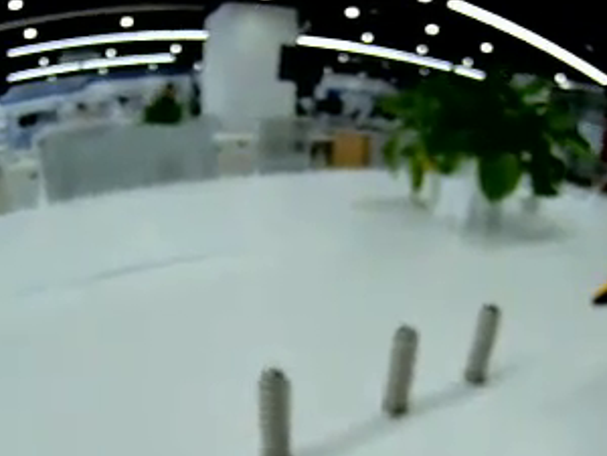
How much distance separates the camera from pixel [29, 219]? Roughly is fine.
79 centimeters

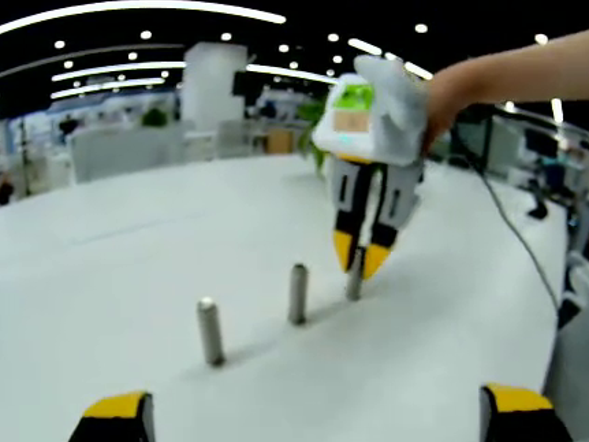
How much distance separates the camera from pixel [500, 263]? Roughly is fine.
39 centimeters

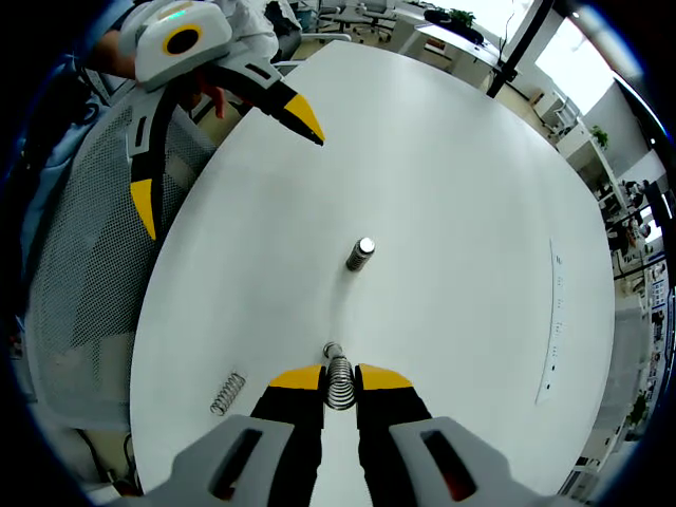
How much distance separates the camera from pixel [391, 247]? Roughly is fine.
23 centimeters

